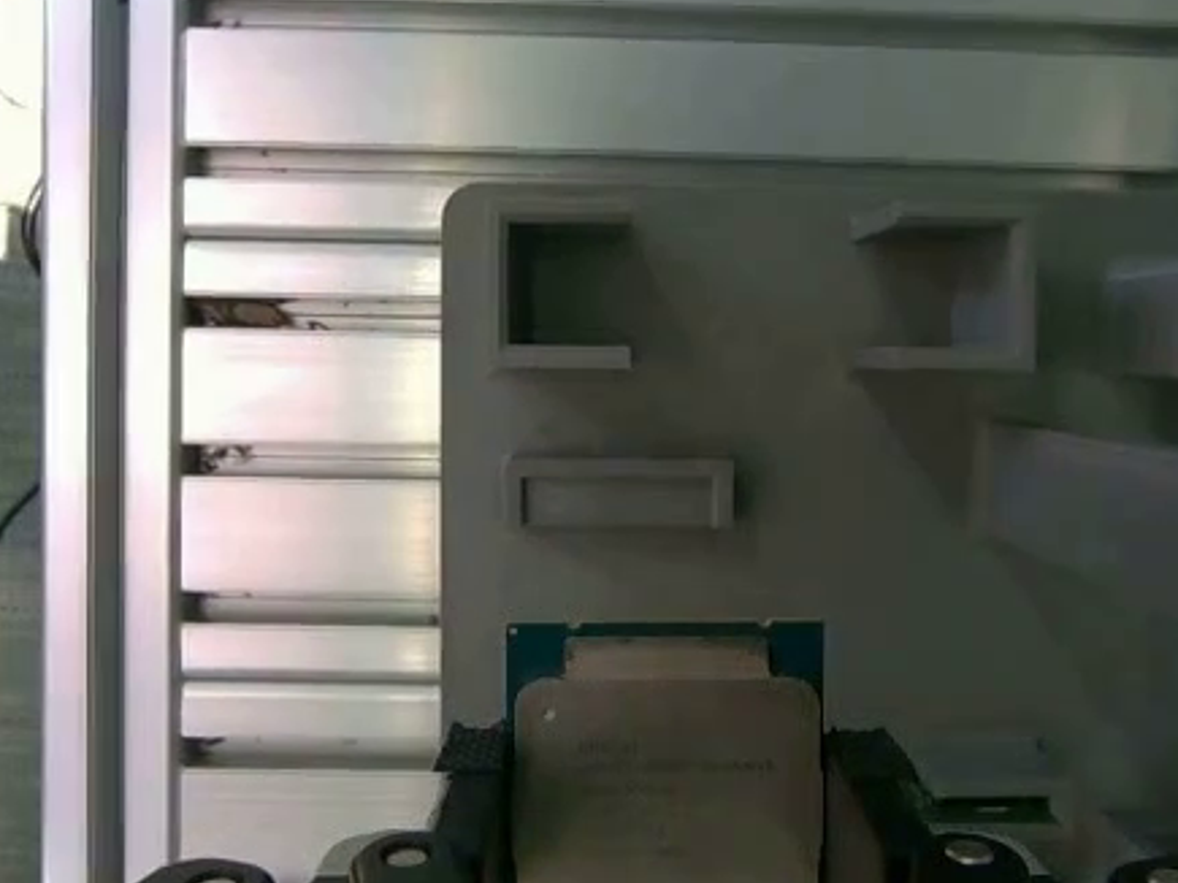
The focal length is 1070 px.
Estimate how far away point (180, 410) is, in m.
0.285
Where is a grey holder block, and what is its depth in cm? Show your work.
Pixel: (545, 494)
Opposite edges: (505, 494), (732, 494)
Size in pixels = 732 - 505 = 227 px
Actual size: about 5.7 cm
Depth = focal length * actual size / size in pixels = 1070 * 5.7 / 227 = 26.9 cm
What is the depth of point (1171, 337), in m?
0.257
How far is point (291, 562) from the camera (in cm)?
28.6
